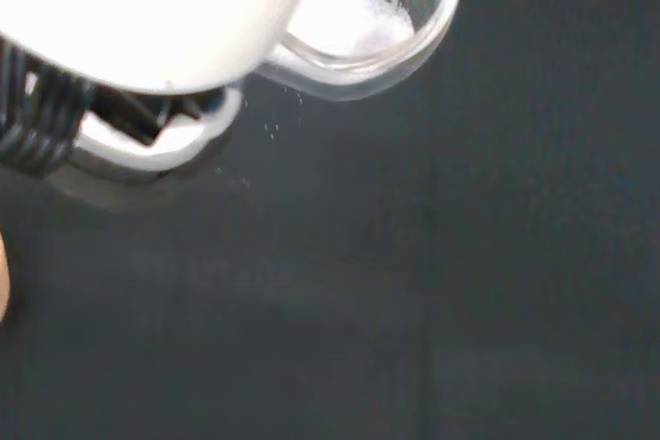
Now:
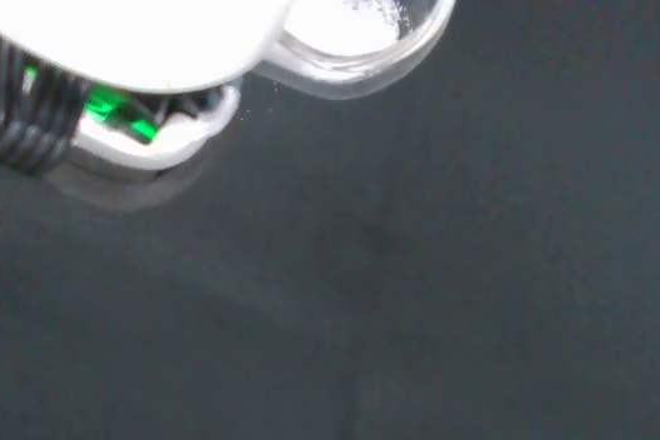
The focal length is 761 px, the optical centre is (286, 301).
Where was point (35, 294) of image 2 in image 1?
[106, 334]
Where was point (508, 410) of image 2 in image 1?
[595, 365]
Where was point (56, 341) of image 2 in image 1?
[132, 373]
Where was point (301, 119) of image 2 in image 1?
[329, 123]
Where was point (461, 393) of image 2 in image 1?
[541, 355]
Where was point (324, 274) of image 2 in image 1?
[376, 265]
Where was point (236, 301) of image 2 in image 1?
[294, 307]
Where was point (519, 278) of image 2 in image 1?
[583, 230]
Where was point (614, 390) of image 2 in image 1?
out of view
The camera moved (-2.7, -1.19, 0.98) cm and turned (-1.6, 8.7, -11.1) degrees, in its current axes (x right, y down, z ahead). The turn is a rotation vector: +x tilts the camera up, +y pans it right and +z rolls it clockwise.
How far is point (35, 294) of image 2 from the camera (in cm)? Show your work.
In image 1: (106, 334)
Lens distortion: small
Corrected for the turn = (106, 334) rotated by (1.6, -8.7, 11.1) degrees = (-22, 265)
Disparity in x = -22 - 35 = -57 px
Pixels from centre = -22 - 286 = -308 px
Depth = (focal length * move right - pixels from centre * move ahead) / disparity = (761 * (-2.7) - (-308) * 0.98) / (-57) = (-2054.7 - (-301.84)) / (-57) = -1752.86 / (-57) = 30.8 cm
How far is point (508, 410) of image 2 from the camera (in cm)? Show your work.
In image 1: (595, 365)
Lens distortion: small
Corrected for the turn = (595, 365) rotated by (1.6, -8.7, 11.1) degrees = (452, 386)
Disparity in x = 452 - 508 = -56 px
Pixels from centre = 452 - 286 = 166 px
Depth = (focal length * move right - pixels from centre * move ahead) / disparity = (761 * (-2.7) - 166 * 0.98) / (-56) = (-2054.7 - 162.68) / (-56) = -2217.38 / (-56) = 39.6 cm
